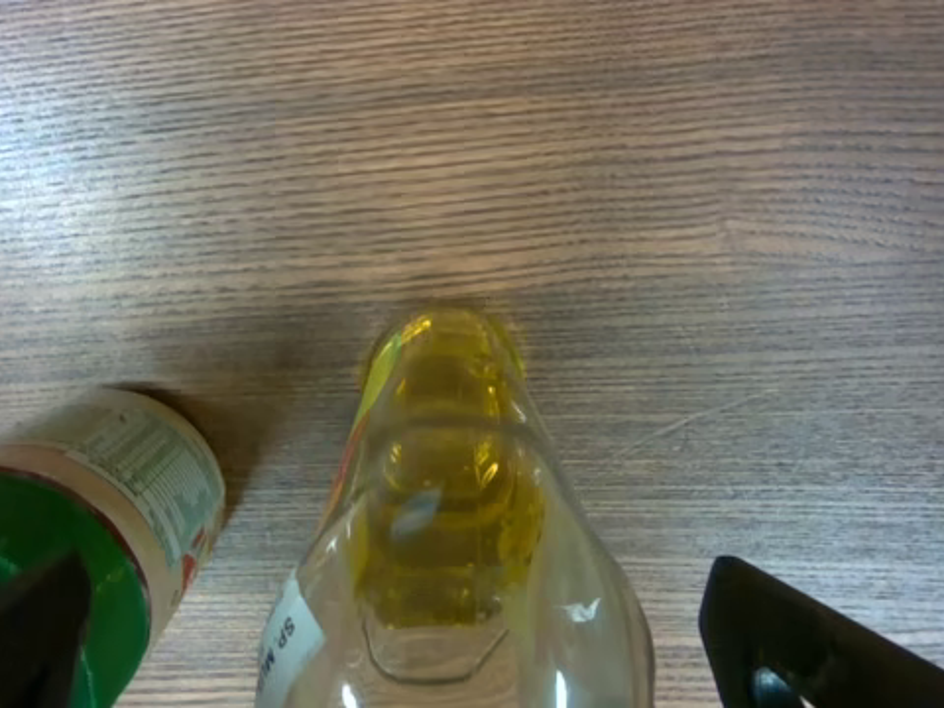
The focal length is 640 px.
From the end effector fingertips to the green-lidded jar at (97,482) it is 8.4 centimetres.
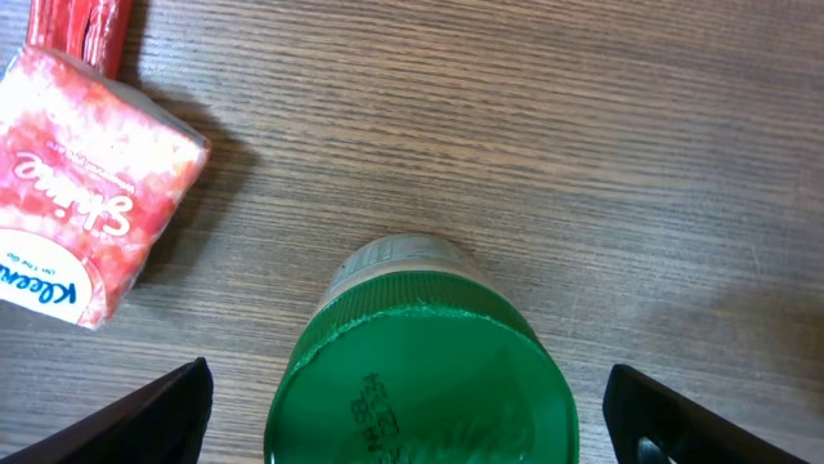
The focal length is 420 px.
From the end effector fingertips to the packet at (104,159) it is 11.1 centimetres.
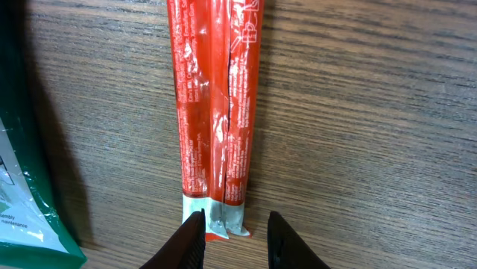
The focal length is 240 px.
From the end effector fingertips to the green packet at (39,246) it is 13.2 centimetres.
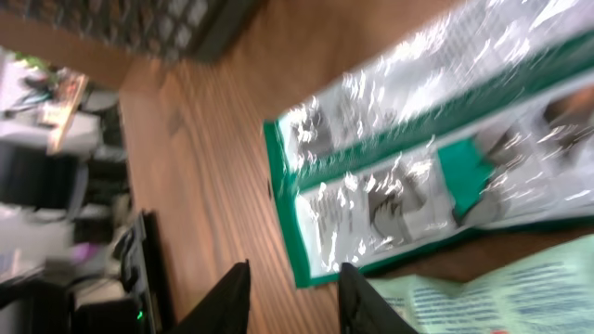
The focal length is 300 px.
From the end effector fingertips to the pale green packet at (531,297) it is 10.4 centimetres.
